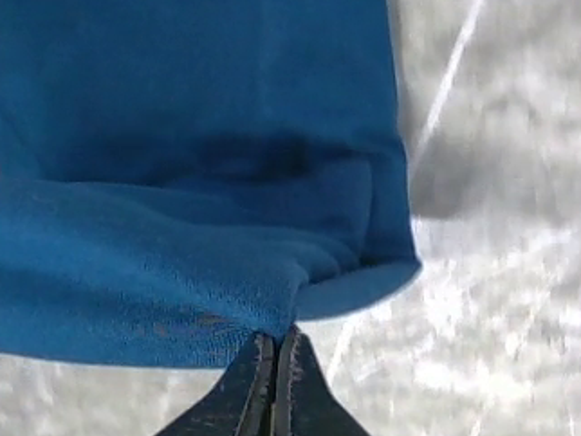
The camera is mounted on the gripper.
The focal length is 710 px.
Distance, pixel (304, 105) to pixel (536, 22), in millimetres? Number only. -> 97
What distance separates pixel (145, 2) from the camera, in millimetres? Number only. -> 318
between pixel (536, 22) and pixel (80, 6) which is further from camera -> pixel (80, 6)
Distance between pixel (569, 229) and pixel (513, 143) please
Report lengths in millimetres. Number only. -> 44
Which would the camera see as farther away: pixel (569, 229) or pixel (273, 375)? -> pixel (569, 229)
